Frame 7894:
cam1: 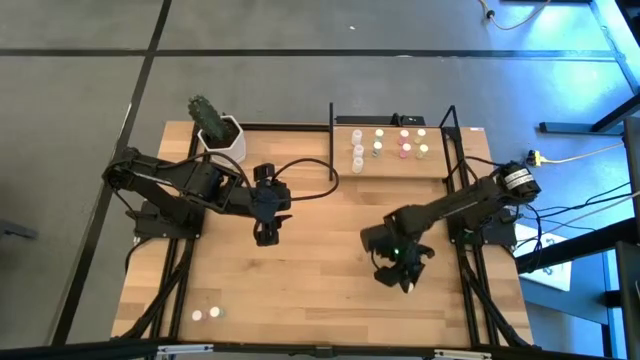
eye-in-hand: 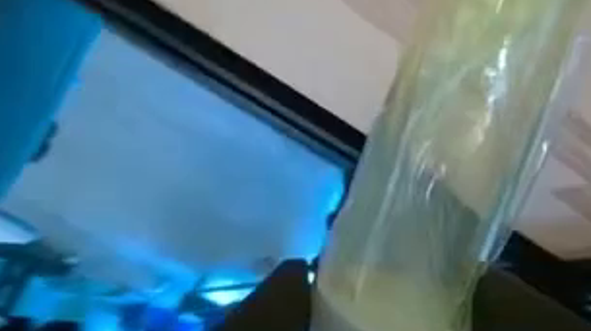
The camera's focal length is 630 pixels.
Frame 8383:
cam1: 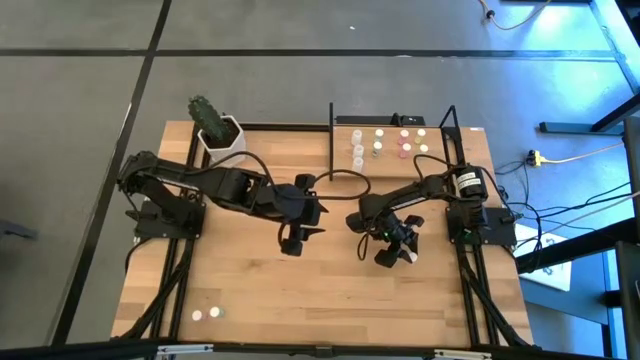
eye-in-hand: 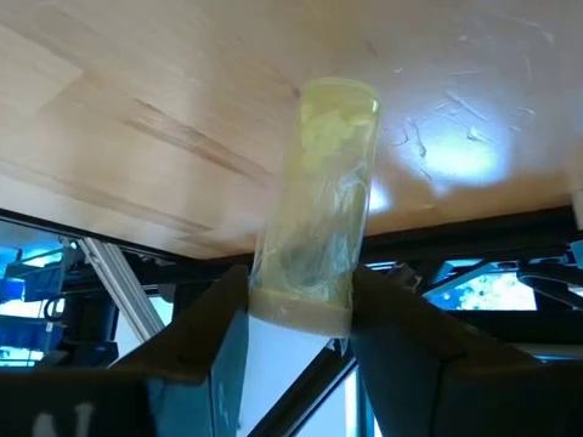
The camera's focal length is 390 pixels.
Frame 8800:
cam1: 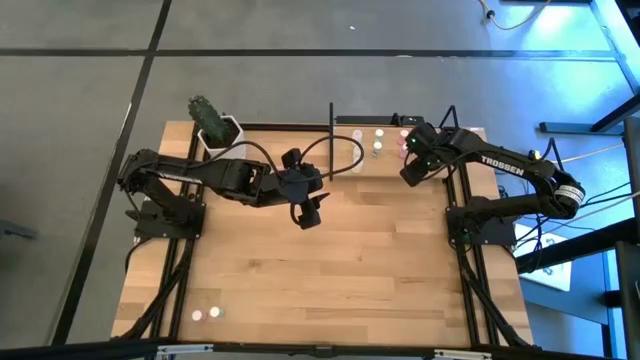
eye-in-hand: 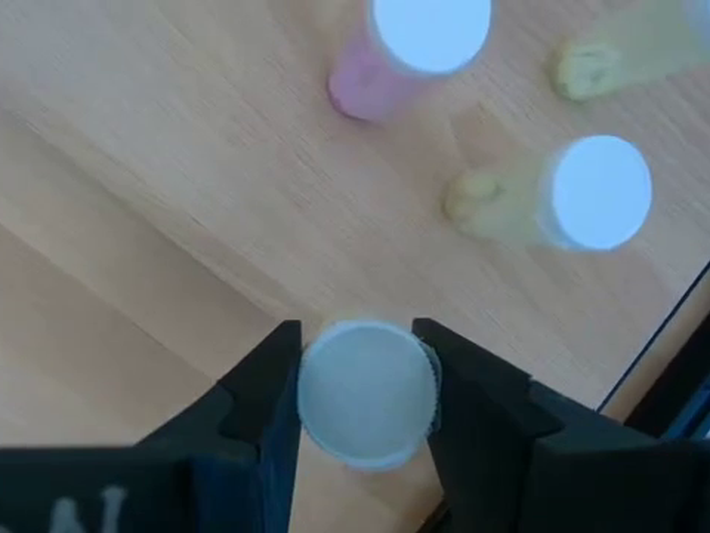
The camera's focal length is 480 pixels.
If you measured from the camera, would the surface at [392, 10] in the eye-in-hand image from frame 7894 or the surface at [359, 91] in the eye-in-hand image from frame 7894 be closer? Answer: The surface at [392, 10] in the eye-in-hand image from frame 7894.
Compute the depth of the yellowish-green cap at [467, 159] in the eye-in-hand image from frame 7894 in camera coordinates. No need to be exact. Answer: 98 millimetres.
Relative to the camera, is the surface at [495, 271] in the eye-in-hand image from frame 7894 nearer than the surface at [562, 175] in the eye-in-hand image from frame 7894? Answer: Yes.
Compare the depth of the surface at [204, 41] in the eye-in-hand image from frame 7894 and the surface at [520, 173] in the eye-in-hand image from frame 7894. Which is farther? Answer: The surface at [204, 41] in the eye-in-hand image from frame 7894.
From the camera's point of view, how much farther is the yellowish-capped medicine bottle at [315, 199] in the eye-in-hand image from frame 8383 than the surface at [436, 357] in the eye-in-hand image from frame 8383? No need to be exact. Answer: 42 millimetres.
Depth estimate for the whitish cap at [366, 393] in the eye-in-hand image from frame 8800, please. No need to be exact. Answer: 90 millimetres.
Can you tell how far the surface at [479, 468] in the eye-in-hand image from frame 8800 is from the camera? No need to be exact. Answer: 75 millimetres.
